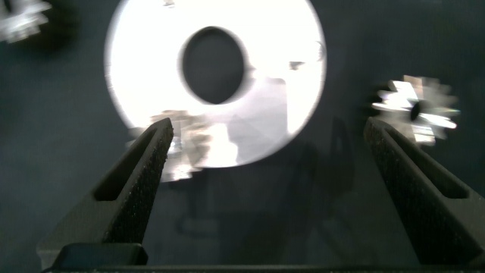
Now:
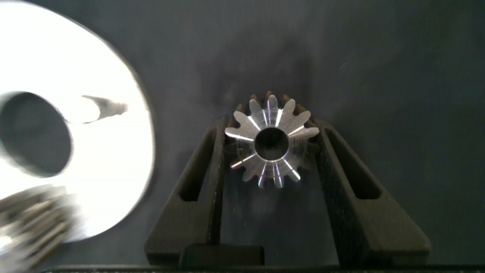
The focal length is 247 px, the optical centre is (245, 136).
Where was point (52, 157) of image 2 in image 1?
[213, 89]
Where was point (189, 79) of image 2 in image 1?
[355, 60]
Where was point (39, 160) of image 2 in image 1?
[199, 88]
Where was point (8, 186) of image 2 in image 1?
[169, 102]
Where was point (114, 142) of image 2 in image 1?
[279, 92]
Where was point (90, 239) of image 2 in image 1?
[210, 171]
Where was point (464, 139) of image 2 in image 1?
out of view
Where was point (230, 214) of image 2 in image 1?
[342, 182]
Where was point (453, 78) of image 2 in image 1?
out of view
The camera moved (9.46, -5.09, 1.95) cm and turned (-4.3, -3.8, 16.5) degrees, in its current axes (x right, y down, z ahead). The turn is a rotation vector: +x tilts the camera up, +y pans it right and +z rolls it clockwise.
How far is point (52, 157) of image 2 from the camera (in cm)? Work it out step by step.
Match in image 1: (213, 89)
Lens distortion: small
Corrected for the turn = (213, 89) rotated by (4.3, 3.8, -16.5) degrees = (214, 79)
Parallax in x = 214 − 52 = 162 px
Pixels from centre = 214 − 245 = -31 px
Depth = (focal length × move right − pixels from centre × move ahead) ÷ parallax = (247 × 9.46 − (-31) × 1.95) ÷ 162 = (2336.62 − (-60.45)) ÷ 162 = 2397.07 ÷ 162 = 14.8 cm
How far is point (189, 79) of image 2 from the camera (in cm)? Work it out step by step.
Match in image 1: (355, 60)
Lens distortion: small
Corrected for the turn = (355, 60) rotated by (4.3, 3.8, -16.5) degrees = (348, 4)
Parallax in x = 348 − 189 = 159 px
Pixels from centre = 348 − 245 = 103 px
Depth = (focal length × move right − pixels from centre × move ahead) ÷ parallax = (247 × 9.46 − 103 × 1.95) ÷ 159 = (2336.62 − 200.85) ÷ 159 = 2135.77 ÷ 159 = 13.4 cm
